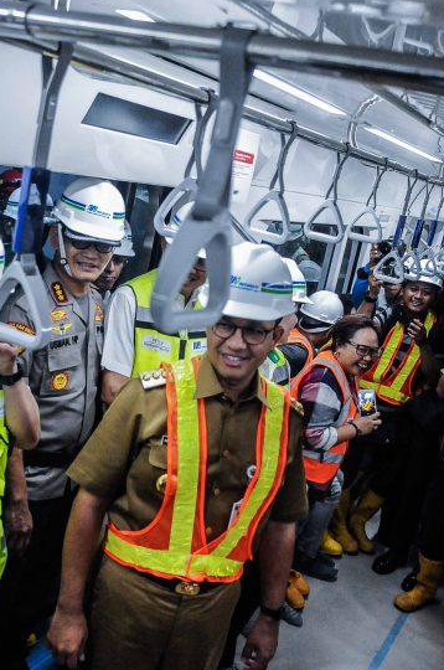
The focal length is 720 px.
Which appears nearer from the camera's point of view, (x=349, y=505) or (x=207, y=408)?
(x=207, y=408)

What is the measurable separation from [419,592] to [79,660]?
10.3 ft

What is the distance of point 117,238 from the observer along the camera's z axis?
3.32m

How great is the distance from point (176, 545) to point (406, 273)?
357 centimetres

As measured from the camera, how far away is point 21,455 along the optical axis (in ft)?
9.41

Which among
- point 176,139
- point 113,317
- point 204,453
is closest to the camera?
point 204,453

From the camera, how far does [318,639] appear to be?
4.41 meters

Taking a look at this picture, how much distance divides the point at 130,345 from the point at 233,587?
4.43 feet

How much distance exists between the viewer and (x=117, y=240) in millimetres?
3317

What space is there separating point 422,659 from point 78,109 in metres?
3.73

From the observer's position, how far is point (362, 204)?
750 cm

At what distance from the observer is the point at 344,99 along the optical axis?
328cm

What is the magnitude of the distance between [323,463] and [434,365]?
61.3 inches

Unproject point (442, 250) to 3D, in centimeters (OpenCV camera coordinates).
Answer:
(178, -69, 584)

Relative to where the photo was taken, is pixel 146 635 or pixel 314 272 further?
pixel 314 272

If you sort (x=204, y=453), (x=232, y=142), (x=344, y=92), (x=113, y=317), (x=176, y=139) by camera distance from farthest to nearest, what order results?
(x=176, y=139)
(x=113, y=317)
(x=344, y=92)
(x=204, y=453)
(x=232, y=142)

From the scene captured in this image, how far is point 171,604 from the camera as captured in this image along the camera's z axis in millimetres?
2357

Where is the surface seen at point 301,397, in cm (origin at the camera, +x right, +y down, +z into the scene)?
(44, 34, 397)

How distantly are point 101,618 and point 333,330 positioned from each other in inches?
89.5

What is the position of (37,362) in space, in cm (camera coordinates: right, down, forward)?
(-80, 12, 315)

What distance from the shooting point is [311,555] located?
4.59 m

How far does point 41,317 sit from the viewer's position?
48.8 inches
